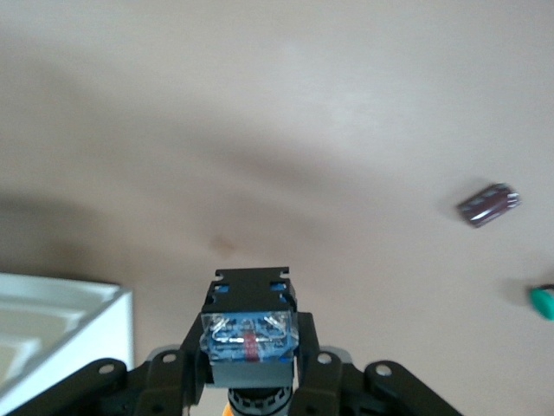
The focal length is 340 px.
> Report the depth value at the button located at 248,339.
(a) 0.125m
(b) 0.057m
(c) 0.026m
a
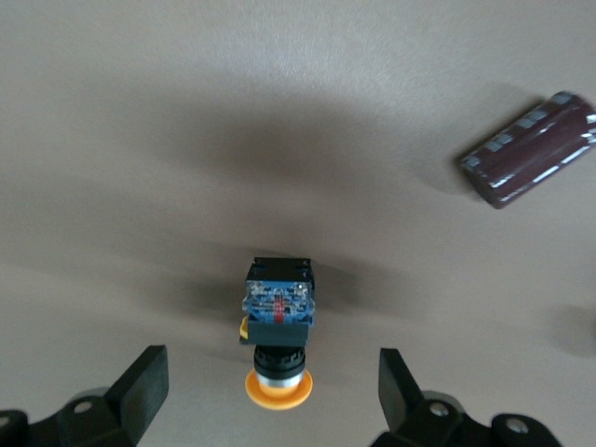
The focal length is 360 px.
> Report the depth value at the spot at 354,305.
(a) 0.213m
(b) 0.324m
a
